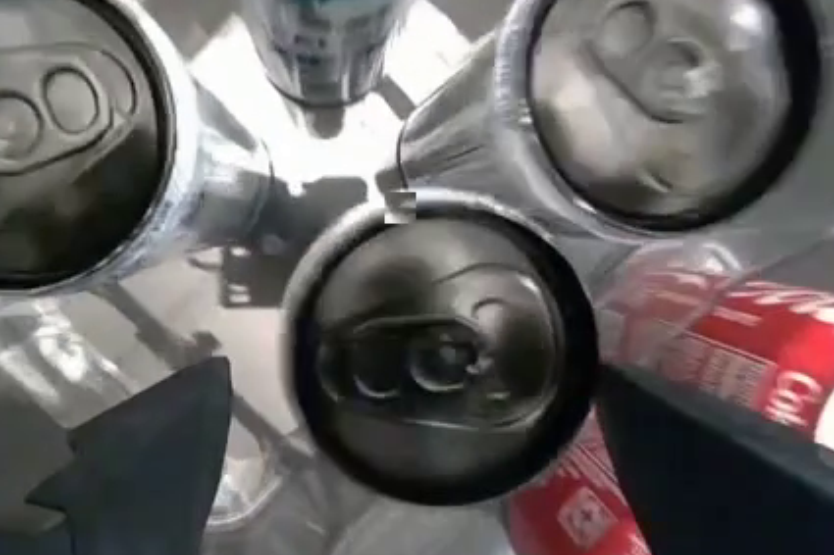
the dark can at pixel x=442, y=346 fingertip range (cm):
0.9
